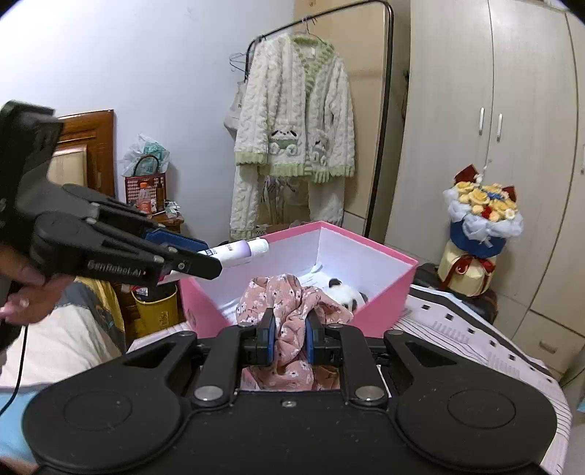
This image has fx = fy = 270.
**Is it point [446, 187] or point [395, 257] that's closer to the camera?**
Point [395, 257]

**If I'm looking through this camera, how far away is point [442, 332]? No need to be exact.**
41 centimetres

**Range to point [422, 320]? No need to be exact.**
44 centimetres

**What's the straight distance from point [442, 332] over to point [313, 314]? No need to be exact.**
39 centimetres

**What distance is point [411, 109] from the camera at? No need to be exact.**
88 centimetres

**If you stretched a string from point [411, 109] straight to point [97, 348], how long would it be? No need to be exact.**
137 centimetres

**What's the camera depth reading for point [313, 314]? No need to be exact.**
13 centimetres

